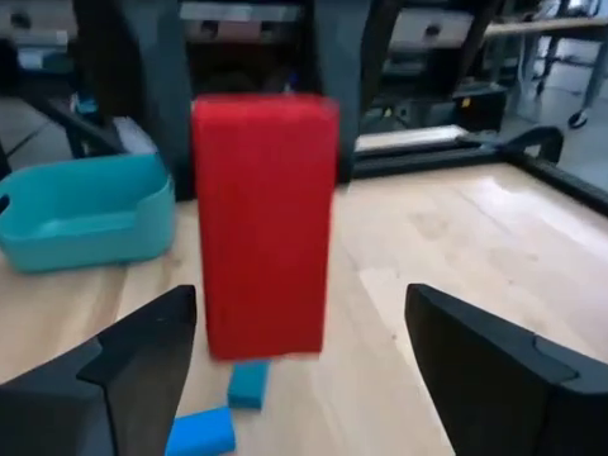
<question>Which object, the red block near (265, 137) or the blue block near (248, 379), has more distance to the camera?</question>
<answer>The blue block.</answer>
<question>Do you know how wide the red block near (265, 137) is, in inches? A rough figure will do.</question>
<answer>About 1 inch.</answer>
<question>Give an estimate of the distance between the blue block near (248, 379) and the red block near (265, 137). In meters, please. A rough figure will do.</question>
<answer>About 0.25 meters.</answer>
